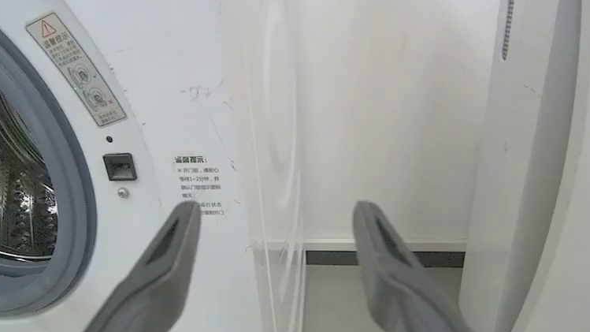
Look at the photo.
<question>how far away is pixel 513,40 from the camera in this shot
Report lengths in m. Digits only.</question>
<answer>0.486</answer>
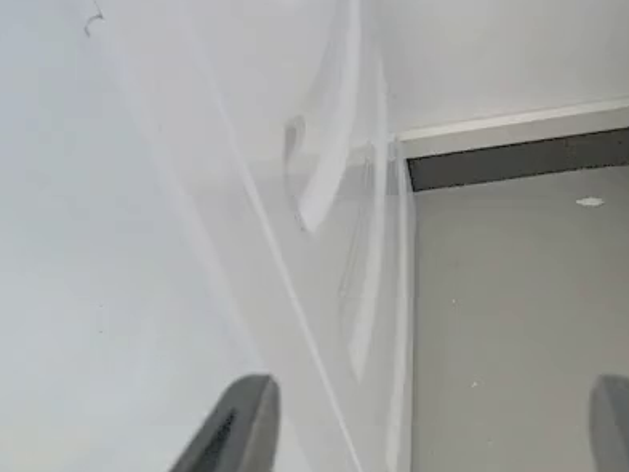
<question>how far away is pixel 236,354 from the camera in this shot
Report lengths in m. Digits only.</question>
<answer>0.273</answer>
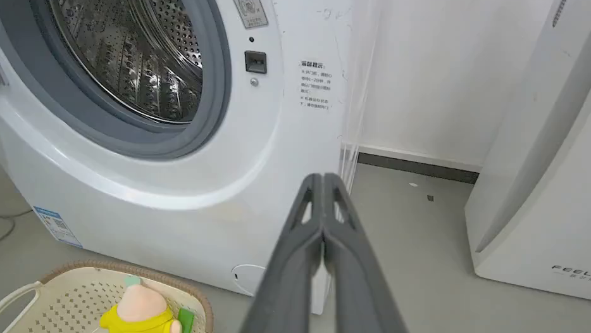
<question>how far away is pixel 115,157 from the camera in this shot
Report lengths in m. Digits only.</question>
<answer>0.500</answer>
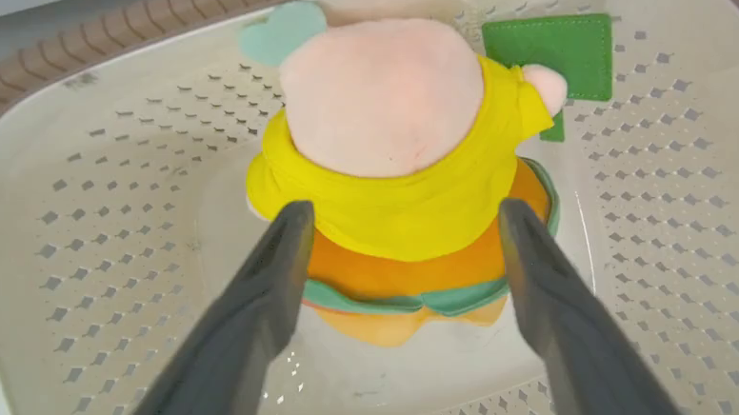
<question>how far away is the plush toy @ 393,130 from the camera in this shot
Report lengths in m. Digits only.</question>
<answer>0.163</answer>
